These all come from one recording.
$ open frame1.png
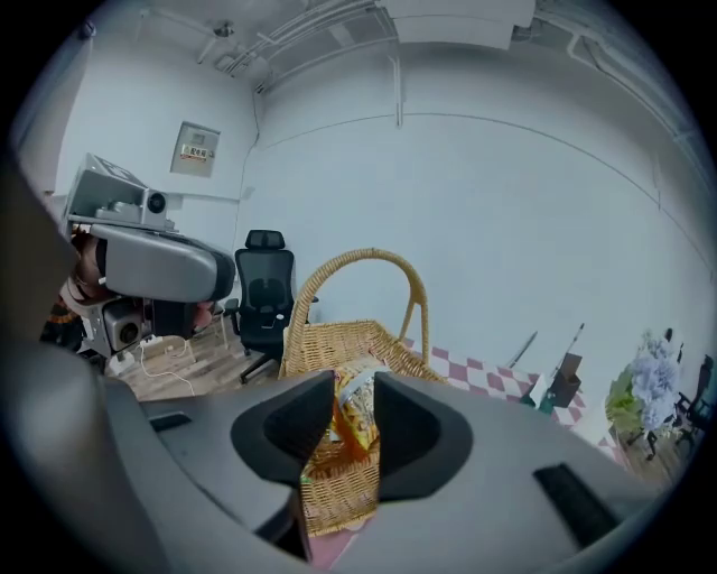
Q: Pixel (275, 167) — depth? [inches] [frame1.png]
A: 55.3 in
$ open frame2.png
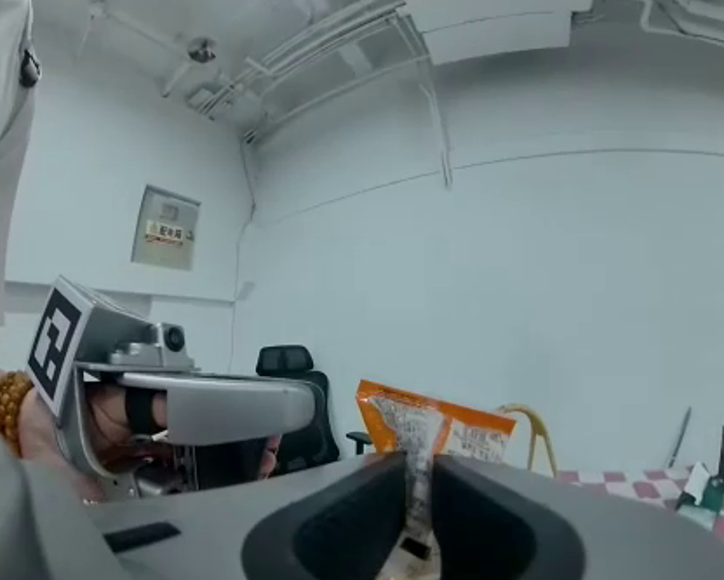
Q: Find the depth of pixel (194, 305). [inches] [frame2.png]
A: 74.7 in
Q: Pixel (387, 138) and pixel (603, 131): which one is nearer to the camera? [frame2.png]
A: Pixel (603, 131)
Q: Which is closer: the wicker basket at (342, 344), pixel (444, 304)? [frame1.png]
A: The wicker basket at (342, 344)
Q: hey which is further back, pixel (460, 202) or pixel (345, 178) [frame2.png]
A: Pixel (345, 178)
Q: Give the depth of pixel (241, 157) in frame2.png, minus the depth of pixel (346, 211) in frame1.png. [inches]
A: 41.3 in
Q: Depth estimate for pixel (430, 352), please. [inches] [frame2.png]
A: 50.3 in
